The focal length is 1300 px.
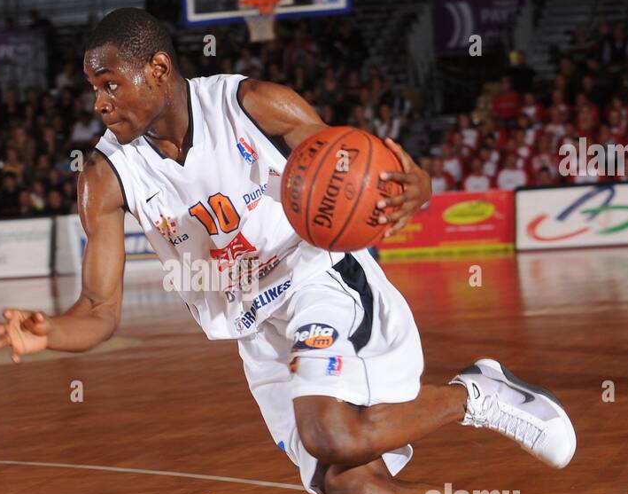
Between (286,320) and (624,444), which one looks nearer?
(286,320)

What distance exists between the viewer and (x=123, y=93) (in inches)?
148

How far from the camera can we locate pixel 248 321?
398 cm

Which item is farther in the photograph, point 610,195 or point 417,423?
point 610,195

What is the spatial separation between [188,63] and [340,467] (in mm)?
20007

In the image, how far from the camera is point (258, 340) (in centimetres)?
400

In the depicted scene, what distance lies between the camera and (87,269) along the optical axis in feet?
12.5

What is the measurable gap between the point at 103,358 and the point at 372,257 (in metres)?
5.88

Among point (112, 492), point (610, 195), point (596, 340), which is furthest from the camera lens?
point (610, 195)

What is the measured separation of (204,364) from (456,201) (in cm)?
976

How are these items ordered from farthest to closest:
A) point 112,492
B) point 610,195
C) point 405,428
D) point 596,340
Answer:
point 610,195
point 596,340
point 112,492
point 405,428

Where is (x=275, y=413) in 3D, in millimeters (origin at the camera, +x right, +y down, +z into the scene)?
(-116, 500, 3886)

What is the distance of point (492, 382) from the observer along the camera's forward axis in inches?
147

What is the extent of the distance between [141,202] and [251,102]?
45cm

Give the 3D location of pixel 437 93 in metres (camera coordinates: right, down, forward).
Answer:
(2.06, -2.58, 22.33)

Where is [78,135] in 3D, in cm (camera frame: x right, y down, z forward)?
(-403, -191, 2211)

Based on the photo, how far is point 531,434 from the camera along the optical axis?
12.1 ft

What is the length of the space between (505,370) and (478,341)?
5.52m

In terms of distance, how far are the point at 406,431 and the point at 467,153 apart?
16.2m

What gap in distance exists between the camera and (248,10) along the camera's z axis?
719 inches

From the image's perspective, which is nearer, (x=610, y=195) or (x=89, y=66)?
(x=89, y=66)

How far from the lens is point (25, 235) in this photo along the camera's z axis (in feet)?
62.1

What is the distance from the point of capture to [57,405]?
7790 millimetres
